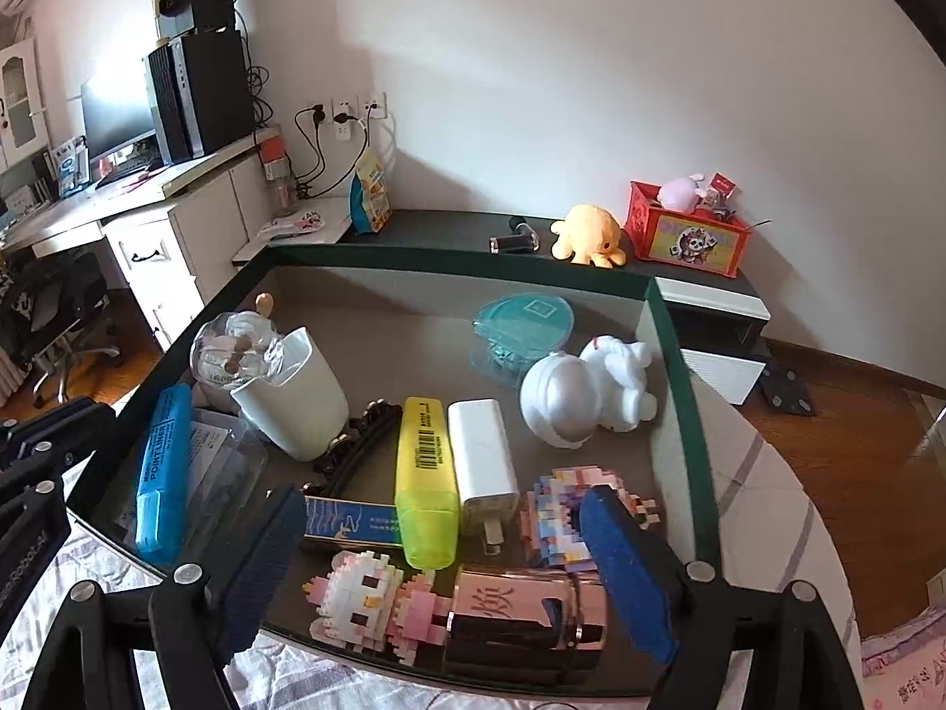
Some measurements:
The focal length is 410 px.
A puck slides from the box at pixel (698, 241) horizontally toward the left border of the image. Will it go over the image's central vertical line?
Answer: yes
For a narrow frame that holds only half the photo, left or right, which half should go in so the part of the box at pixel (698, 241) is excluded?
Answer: left
